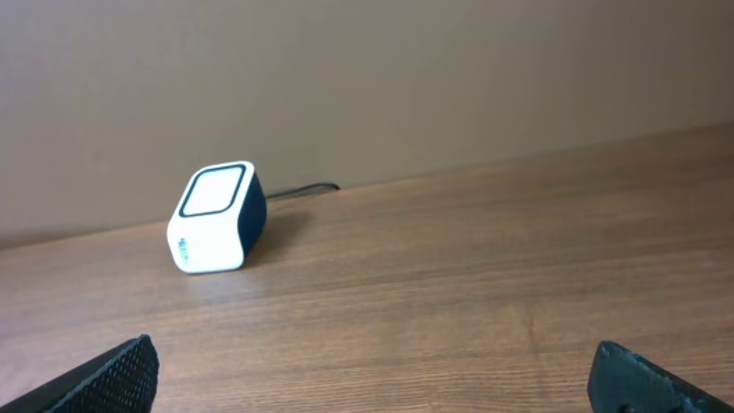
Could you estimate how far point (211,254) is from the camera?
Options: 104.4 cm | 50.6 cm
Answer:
50.6 cm
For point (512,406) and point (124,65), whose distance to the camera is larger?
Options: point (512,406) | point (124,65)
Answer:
point (124,65)
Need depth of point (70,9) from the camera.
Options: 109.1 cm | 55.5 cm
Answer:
55.5 cm
